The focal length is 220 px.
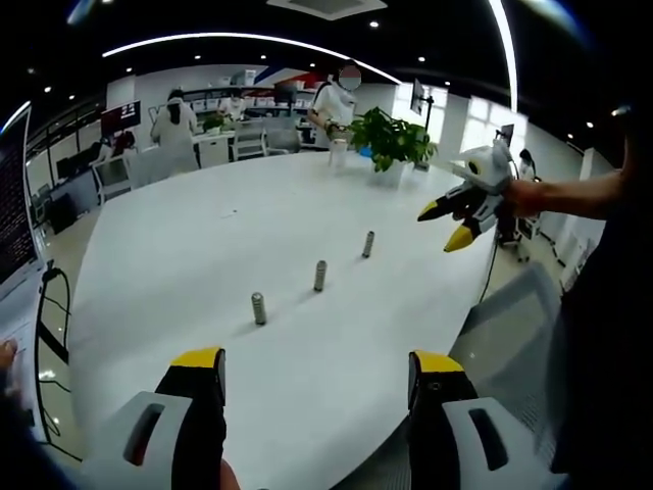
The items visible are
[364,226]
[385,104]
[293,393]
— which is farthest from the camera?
[385,104]

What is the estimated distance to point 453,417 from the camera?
47 millimetres

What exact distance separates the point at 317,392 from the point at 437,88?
6.382 meters

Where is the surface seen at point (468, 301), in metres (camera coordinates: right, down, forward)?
(0.300, 0.095, 0.355)

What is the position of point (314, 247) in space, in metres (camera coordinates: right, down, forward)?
(-0.013, -0.015, 0.453)

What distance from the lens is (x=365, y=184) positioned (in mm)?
857

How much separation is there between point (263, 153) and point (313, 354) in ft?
10.230

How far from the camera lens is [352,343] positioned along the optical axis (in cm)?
27.9

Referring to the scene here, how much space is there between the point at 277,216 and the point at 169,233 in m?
0.290

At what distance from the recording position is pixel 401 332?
0.297 meters

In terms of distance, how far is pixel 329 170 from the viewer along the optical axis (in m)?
0.968

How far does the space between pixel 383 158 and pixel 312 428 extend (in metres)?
0.875

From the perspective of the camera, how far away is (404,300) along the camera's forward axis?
0.351 m

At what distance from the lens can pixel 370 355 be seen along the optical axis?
264 mm

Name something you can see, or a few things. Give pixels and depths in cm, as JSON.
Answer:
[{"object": "potted plant", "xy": [393, 139], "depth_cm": 72.5}]

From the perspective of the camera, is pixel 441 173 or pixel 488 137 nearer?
pixel 441 173

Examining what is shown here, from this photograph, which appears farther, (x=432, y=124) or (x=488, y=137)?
(x=432, y=124)

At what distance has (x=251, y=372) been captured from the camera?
0.229 meters
